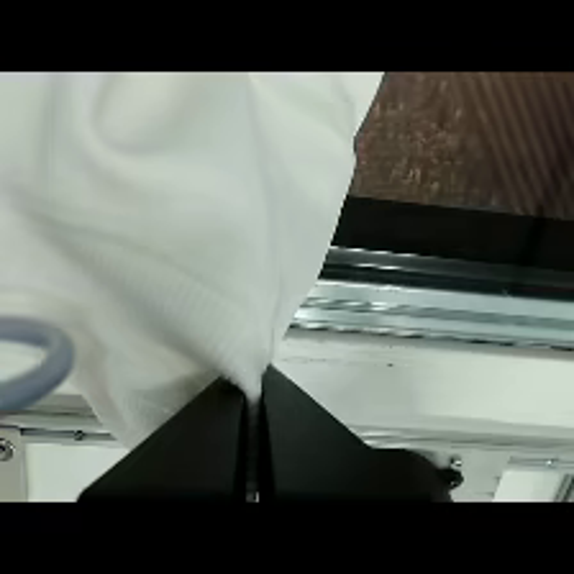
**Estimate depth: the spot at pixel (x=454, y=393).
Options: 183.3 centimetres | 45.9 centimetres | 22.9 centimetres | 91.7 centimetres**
45.9 centimetres

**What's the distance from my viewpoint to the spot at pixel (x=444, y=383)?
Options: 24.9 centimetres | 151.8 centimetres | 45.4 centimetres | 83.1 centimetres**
45.4 centimetres

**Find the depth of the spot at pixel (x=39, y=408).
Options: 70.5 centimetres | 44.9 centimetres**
44.9 centimetres

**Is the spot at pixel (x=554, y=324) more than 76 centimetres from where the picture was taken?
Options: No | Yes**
No

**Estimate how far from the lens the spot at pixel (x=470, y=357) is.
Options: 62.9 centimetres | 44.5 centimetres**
44.5 centimetres

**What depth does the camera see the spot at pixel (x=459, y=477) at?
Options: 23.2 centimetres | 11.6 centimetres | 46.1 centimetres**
46.1 centimetres

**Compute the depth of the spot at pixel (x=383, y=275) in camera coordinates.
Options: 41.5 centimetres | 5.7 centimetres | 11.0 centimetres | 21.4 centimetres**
41.5 centimetres

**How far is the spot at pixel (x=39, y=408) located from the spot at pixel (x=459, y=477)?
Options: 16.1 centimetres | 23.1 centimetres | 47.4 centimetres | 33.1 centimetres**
33.1 centimetres

